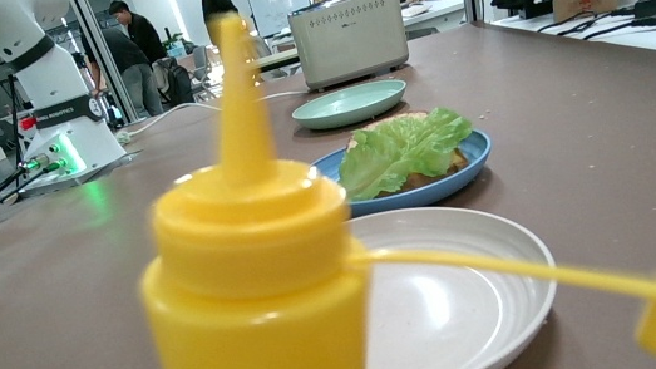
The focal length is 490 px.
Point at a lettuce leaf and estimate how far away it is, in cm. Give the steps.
Pixel: (408, 146)
Edge pixels: (340, 172), (471, 129)
Apparent size = √((471 - 340)² + (172 - 129)²) = 138 px
Actual size ≈ 13.5 cm
Depth = focal length × actual size / apparent size = 490 × 13.5 / 138 = 47.9 cm
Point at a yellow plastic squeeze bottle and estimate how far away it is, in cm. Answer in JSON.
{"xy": [255, 290], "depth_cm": 8.4}
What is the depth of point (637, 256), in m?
0.287
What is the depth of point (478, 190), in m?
0.429
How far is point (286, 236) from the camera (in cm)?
8.2
